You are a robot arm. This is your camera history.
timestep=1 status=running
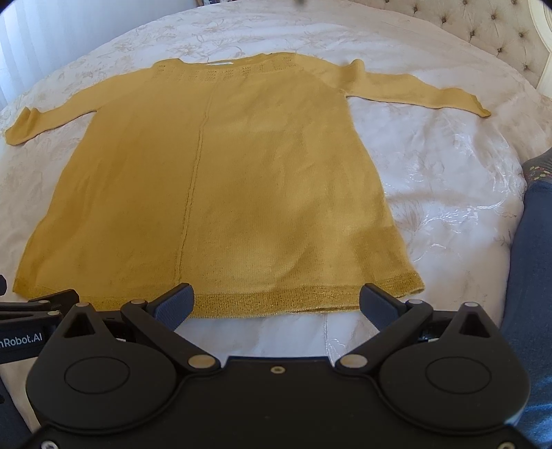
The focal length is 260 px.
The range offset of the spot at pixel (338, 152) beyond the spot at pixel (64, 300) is 6.2 inches.
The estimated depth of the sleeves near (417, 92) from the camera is 16.1 inches.
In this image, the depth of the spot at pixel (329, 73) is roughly 16.3 inches.
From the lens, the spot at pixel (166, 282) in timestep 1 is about 7.3 inches away.
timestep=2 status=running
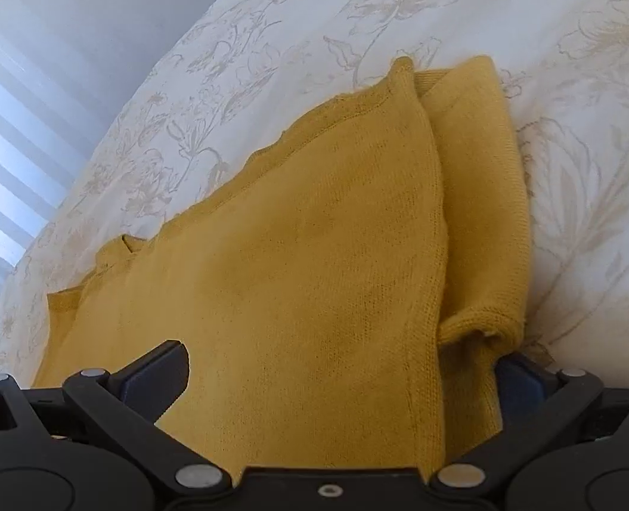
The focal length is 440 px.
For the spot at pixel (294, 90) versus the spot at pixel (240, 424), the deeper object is the spot at pixel (294, 90).
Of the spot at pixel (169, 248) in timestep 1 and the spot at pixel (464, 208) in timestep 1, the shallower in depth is the spot at pixel (169, 248) in timestep 1.
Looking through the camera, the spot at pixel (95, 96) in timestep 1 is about 14.3 inches away.
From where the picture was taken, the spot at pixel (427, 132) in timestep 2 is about 7.0 inches away.
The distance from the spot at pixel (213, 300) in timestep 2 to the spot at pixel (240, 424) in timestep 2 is 3.0 inches.
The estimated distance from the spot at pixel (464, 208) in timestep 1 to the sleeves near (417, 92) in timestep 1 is 12.0 inches.
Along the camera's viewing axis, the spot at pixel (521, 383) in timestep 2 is 3.7 inches out.
